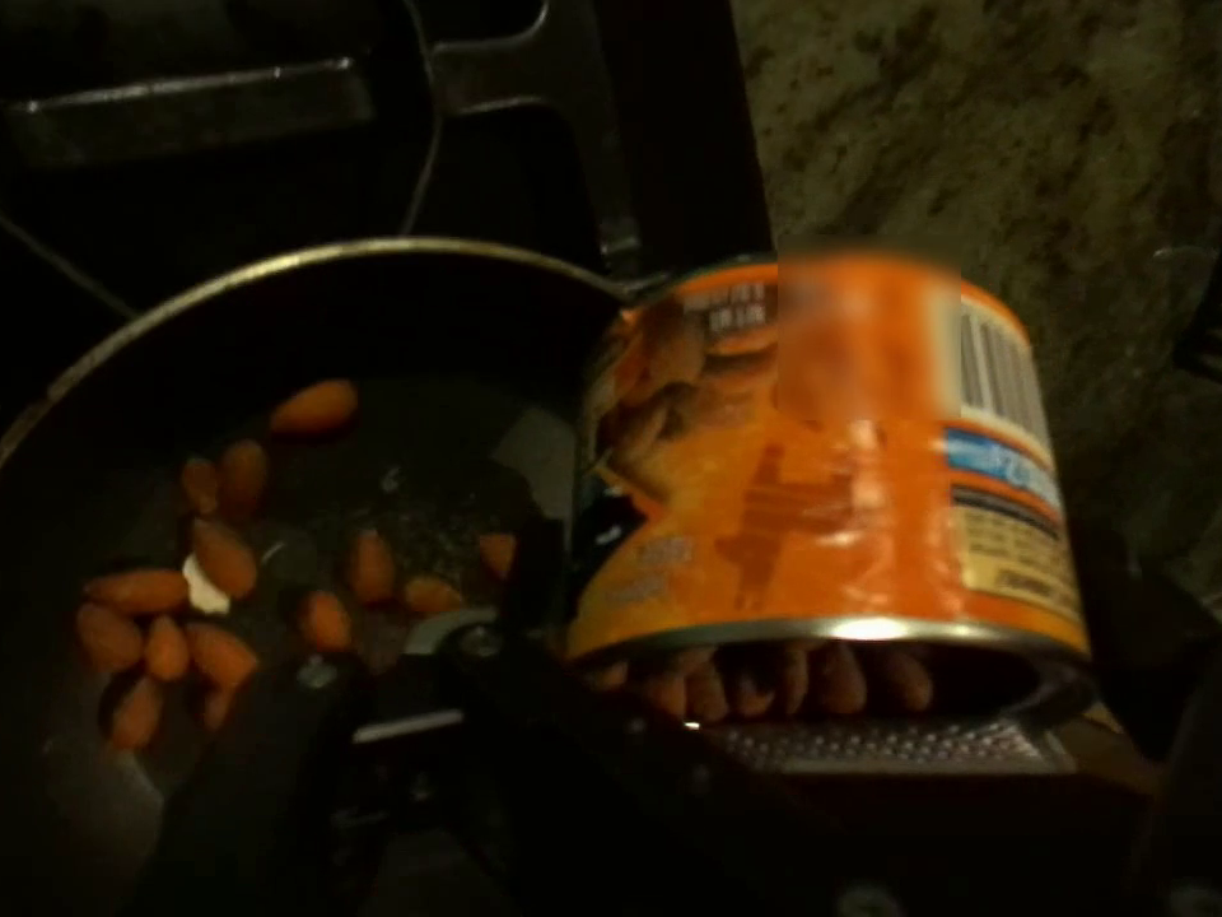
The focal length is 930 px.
[INFO] the can at (822, 504) span across: 7.2 cm
[INFO] deeper object, the frying pan at (461, 322) vs the can at (822, 504): the frying pan
[INFO] the can at (822, 504) to the frying pan at (461, 322) dist: 12.7 cm
